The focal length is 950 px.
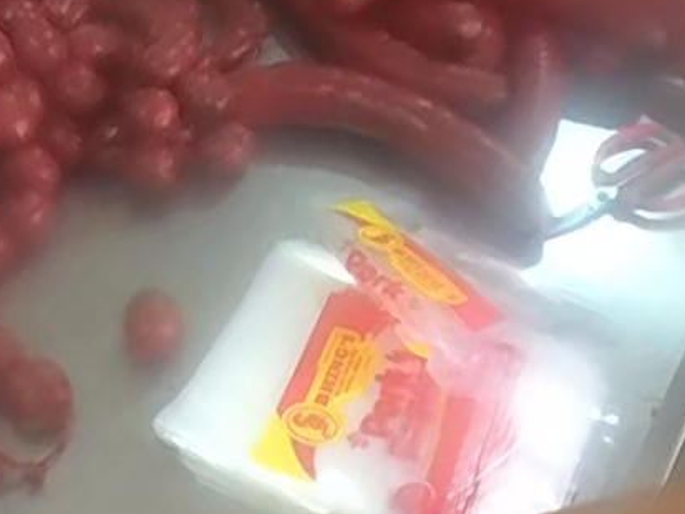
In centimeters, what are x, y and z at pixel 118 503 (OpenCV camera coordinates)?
(-11.3, 12.4, 47.5)

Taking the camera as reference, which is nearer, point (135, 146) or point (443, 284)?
point (443, 284)

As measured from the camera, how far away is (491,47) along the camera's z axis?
68.4cm

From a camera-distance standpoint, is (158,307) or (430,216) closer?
(158,307)

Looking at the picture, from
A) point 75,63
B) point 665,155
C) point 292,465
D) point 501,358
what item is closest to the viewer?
point 292,465

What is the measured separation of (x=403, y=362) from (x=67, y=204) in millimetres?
254

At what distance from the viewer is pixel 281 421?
19.42 inches

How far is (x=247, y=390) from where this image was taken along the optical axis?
19.77 inches

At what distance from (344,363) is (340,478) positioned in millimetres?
74

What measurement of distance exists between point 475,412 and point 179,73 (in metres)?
0.281

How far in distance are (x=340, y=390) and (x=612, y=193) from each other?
25.7 centimetres

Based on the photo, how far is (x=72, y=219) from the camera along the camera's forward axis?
0.619 m

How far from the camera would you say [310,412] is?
498 millimetres

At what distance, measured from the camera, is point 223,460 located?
0.468m

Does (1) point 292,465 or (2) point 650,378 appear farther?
(2) point 650,378

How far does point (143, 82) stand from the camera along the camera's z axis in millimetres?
608

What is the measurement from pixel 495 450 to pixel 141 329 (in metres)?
0.201

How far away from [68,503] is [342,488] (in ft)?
0.453

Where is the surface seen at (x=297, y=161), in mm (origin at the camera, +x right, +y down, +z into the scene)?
(-31, -66, 667)

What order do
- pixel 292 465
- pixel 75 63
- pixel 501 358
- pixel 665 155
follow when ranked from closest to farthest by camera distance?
pixel 292 465, pixel 501 358, pixel 75 63, pixel 665 155

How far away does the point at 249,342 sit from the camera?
0.525 meters

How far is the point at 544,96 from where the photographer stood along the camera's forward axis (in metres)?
0.667

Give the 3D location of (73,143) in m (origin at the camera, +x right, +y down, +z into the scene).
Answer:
(-0.174, -0.073, 0.619)
